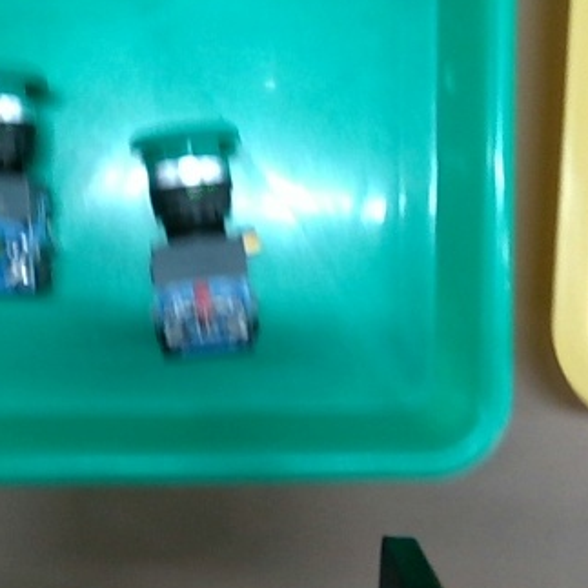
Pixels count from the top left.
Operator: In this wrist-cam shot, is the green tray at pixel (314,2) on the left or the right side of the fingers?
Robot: Right.
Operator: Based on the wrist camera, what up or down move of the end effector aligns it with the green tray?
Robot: 158mm up.
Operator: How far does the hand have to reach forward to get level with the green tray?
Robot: 118mm.
